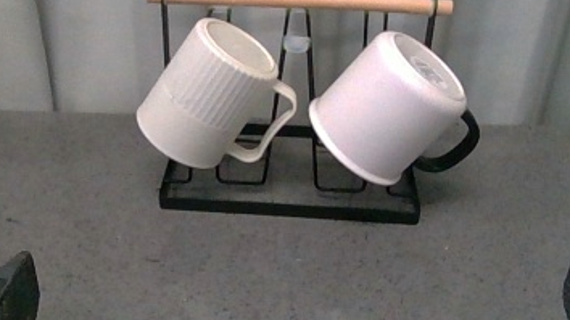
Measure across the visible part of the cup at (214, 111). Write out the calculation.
Actual size ≈ 11.3 cm
Edges: (180, 161), (261, 45)
Apparent size = sqrt((261 - 180)^2 + (161 - 45)^2) = 141 px
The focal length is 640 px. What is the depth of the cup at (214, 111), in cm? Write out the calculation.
Distance from the camera = focal length * actual size / apparent size = 640 * 11.3 / 141 = 51.3 cm
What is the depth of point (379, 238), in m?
0.527
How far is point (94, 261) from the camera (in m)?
0.504
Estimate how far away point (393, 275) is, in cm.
49.0
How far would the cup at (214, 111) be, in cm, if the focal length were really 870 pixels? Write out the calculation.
Distance from the camera = focal length * actual size / apparent size = 870 * 11.3 / 141 = 69.7 cm
